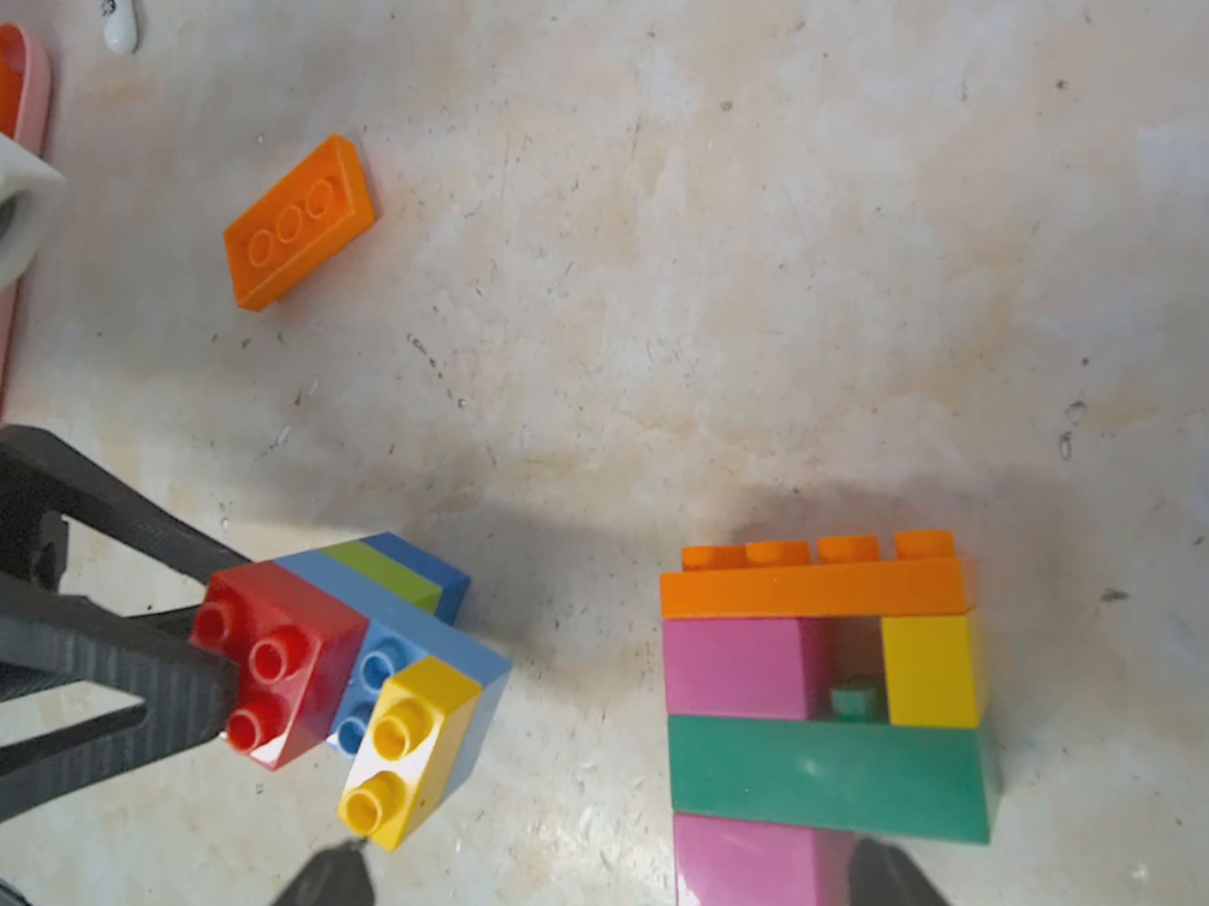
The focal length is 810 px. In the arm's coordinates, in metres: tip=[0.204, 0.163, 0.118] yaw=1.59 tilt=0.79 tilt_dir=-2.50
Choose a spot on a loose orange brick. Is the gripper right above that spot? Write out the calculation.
Loose orange brick: at (298, 220)
Where the gripper would land: (808, 737)
Offset right in the image ~ -0.183 m
Offset up in the image ~ 0.138 m
Image right, in the arm's axes = (cos(yaw), sin(yaw)) = (cos(1.59), sin(1.59)) = (-0.019, 1.000)
Image up, in the arm's axes = (-sin(yaw), cos(yaw)) = (-1.000, -0.019)
Move = offset right * image right + offset up * image up = -0.183 * (-0.019, 1.000) + 0.138 * (-1.000, -0.019) = (-0.135, -0.186) m
Target = tip + move = (0.204, 0.163) + (-0.135, -0.186) = (0.069, -0.023) m
Length of the move = sqrt((-0.135)**2 + (-0.186)**2) = 0.230 m
Lined up (within 0.02 m)? 0.230 >= 0.02, so no
